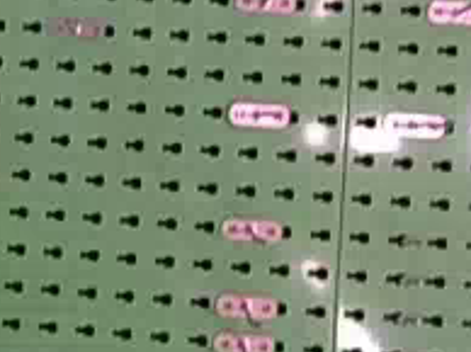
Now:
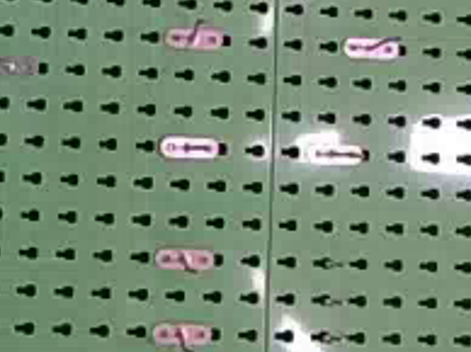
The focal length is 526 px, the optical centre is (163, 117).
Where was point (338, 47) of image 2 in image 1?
[422, 11]
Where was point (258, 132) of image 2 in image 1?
[332, 100]
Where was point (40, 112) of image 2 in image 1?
[105, 76]
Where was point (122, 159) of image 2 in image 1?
[189, 125]
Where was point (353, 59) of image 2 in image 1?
[437, 24]
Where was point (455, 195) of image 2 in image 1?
out of view
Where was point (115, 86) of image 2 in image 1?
[182, 50]
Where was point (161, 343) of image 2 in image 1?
[225, 315]
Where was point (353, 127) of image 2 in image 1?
[435, 97]
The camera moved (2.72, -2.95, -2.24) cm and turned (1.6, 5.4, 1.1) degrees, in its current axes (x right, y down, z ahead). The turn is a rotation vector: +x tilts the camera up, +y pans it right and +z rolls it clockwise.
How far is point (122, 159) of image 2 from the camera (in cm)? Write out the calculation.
Match in image 1: (189, 125)
Lens distortion: small
With the camera's turn undone = (189, 125) rotated by (-1.6, -5.4, -1.1) degrees = (140, 140)
Parallax in y = 140 - 159 = -19 px
Pixels from centre = 140 - 117 = 23 px
Depth = (focal length · move down - pixels from centre · move ahead) / parallax = (526 · (-2.95) - 23 · (-2.24)) / (-19) = (-1551.7 - (-51.52)) / (-19) = -1500.18 / (-19) = 79.0 cm
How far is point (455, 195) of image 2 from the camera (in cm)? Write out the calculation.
Match in image 1: out of view, so can't triangulate
Estimated depth ≈ 80.4 cm
